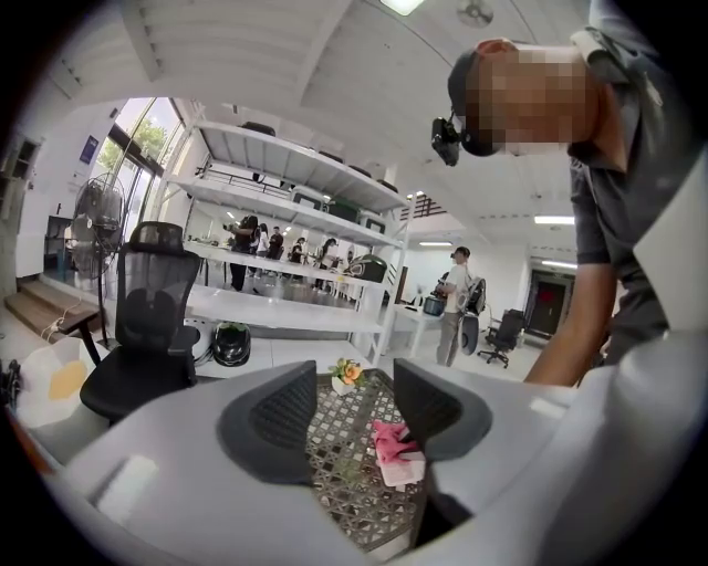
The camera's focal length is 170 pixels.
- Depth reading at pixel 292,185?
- 1.53 m
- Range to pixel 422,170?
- 2.14 m
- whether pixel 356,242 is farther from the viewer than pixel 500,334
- no
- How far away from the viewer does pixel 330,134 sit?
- 1.57 m
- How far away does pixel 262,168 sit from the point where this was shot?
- 1.28 m
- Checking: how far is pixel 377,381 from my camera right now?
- 0.66 m
